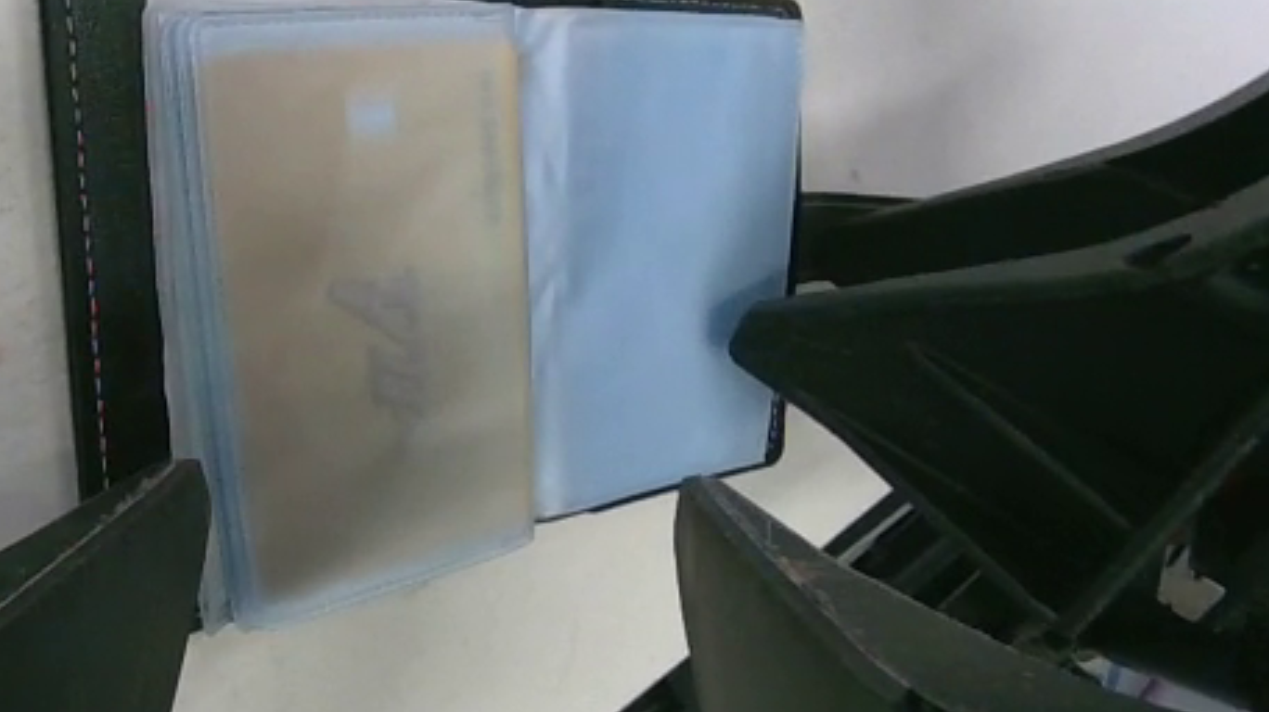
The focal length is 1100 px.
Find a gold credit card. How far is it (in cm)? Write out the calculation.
Location: (363, 162)
Edge pixels: (354, 45), (392, 578)
Size in pixels = sqrt((392 - 354)^2 + (578 - 45)^2) = 534 px
Actual size: about 8.8 cm
Depth = focal length * actual size / size in pixels = 1100 * 8.8 / 534 = 18.1 cm
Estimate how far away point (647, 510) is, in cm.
24.3
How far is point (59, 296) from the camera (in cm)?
15.5
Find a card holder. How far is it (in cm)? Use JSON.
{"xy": [649, 120], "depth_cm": 20.6}
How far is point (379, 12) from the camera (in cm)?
16.8
